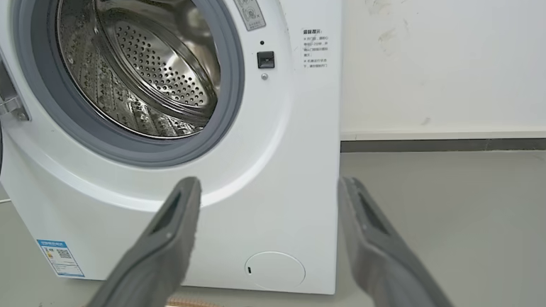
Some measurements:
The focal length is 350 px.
Question: Please tell me the depth of the surface at (403, 169) as seen from the camera.
A: 74 cm
B: 52 cm
C: 107 cm
Answer: C

Question: Please tell me the depth of the surface at (419, 98) as seen from the camera.
A: 70 cm
B: 106 cm
C: 244 cm
D: 161 cm
Answer: B

Question: Please tell me the depth of the surface at (242, 152) as seen from the camera.
A: 54 cm
B: 103 cm
C: 29 cm
D: 195 cm
Answer: A

Question: Please tell me the depth of the surface at (419, 66) as seen from the camera.
A: 101 cm
B: 49 cm
Answer: A

Question: Please tell me the depth of the surface at (316, 158) as seen from the camera.
A: 30 cm
B: 51 cm
C: 89 cm
D: 17 cm
Answer: B

